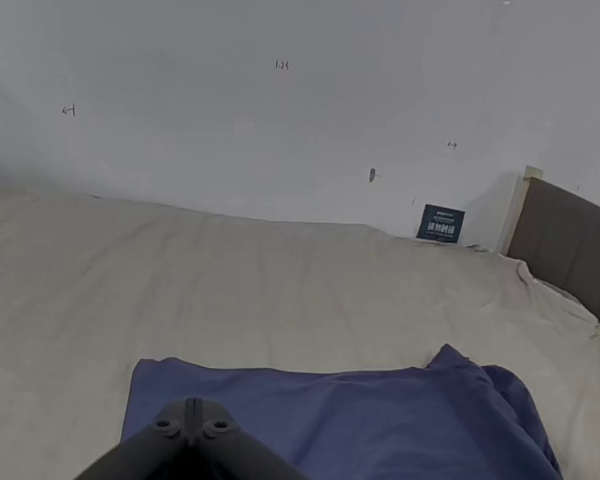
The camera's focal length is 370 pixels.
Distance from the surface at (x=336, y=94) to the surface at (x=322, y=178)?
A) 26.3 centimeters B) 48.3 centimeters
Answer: A) 26.3 centimeters
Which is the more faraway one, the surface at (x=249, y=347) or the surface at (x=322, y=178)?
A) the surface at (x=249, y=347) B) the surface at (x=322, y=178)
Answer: B) the surface at (x=322, y=178)
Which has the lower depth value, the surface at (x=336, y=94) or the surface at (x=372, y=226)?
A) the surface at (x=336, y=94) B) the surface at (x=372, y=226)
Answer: A) the surface at (x=336, y=94)
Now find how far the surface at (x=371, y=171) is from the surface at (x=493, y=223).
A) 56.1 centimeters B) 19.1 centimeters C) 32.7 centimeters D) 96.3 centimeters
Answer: A) 56.1 centimeters
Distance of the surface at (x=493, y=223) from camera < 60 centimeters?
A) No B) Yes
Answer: A) No
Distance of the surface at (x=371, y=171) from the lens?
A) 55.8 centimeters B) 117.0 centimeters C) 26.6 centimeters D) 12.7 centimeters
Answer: B) 117.0 centimeters
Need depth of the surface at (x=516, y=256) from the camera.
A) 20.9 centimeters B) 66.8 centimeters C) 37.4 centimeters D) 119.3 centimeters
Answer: D) 119.3 centimeters
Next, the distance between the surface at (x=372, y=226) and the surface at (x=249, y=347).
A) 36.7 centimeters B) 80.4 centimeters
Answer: B) 80.4 centimeters
